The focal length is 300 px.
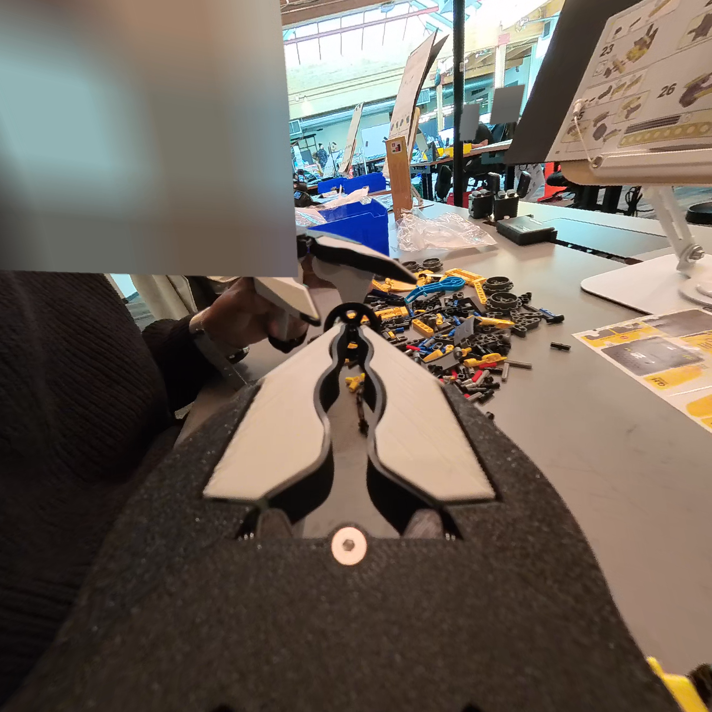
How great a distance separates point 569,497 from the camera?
0.178m

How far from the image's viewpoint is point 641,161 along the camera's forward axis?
0.255m

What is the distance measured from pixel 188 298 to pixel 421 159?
14.657 feet

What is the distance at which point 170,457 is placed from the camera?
7.3 cm

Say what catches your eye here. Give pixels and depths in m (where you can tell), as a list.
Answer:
- grey table (559, 443): 0.207 m
- small black wheel assembly (349, 316)

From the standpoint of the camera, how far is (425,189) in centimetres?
465.2

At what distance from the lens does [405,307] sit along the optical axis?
41.0 centimetres

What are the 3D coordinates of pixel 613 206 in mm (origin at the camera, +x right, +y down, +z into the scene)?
(1752, -1017, 2030)

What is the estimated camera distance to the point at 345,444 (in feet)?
0.802

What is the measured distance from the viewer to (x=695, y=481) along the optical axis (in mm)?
171

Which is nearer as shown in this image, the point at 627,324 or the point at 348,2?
the point at 627,324

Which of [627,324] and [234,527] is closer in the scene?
[234,527]

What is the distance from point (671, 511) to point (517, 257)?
0.435 metres

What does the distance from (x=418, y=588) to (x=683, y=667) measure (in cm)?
16.2

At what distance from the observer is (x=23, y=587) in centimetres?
14.9

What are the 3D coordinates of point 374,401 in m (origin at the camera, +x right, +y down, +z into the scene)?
(0.006, 0.016, 0.104)

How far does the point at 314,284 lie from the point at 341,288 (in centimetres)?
3.4

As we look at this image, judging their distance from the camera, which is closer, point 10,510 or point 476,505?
point 476,505
